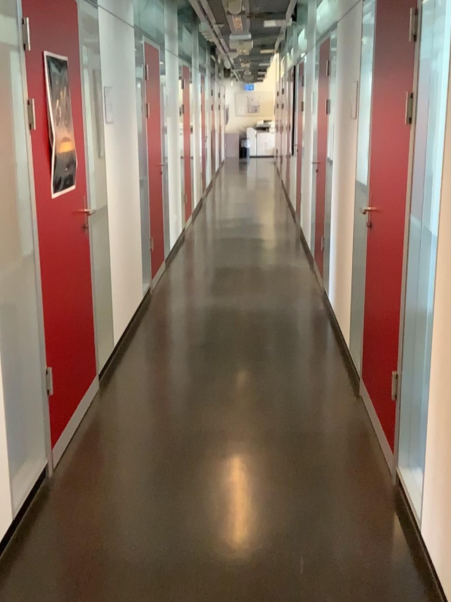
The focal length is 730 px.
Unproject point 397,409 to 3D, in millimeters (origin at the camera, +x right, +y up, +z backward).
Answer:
(727, -458, -3141)

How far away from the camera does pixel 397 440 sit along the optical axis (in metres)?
3.13

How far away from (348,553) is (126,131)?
10.4ft

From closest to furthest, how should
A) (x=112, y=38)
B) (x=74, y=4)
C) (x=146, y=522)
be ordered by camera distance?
(x=146, y=522) < (x=74, y=4) < (x=112, y=38)

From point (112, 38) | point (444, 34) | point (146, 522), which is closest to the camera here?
point (444, 34)

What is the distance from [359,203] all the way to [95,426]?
185 centimetres

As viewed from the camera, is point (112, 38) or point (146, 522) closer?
point (146, 522)

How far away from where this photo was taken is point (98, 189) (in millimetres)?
4223

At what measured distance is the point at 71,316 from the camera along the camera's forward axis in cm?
358

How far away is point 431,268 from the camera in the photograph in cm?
255

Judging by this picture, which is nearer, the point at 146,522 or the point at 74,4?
the point at 146,522

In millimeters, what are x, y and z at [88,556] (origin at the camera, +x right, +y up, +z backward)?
(-490, -912, -2624)

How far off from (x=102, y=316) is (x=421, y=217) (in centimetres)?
224

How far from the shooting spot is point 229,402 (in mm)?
4004

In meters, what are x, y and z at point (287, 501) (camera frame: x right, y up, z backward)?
(0.25, -0.81, -3.00)

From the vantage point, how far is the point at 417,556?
260 centimetres

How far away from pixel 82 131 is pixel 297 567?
236 cm

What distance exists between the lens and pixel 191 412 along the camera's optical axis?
3.88m

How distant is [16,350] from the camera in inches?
111

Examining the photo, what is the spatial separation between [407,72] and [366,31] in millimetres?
707

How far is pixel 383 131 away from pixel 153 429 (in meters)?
1.85

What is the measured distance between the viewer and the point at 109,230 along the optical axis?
177 inches
